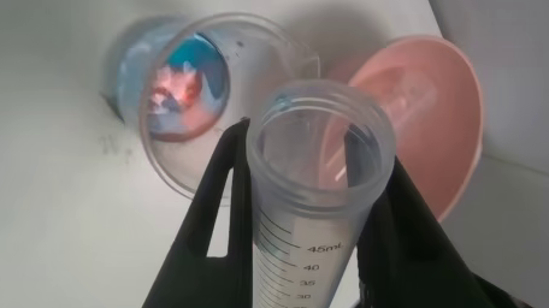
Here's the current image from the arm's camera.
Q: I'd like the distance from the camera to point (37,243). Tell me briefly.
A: Looking through the camera, point (37,243) is about 234 mm away.
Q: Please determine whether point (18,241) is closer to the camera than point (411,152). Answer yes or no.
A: yes
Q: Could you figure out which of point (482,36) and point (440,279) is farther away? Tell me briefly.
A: Comparing point (440,279) and point (482,36), the more distant object is point (482,36).
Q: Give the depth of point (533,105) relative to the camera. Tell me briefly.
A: Along the camera's viewing axis, point (533,105) is 341 mm out.
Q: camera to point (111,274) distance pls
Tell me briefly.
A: The distance between the lens and point (111,274) is 262 mm.
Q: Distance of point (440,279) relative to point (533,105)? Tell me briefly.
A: Straight-line distance, point (533,105) to point (440,279): 336 mm.
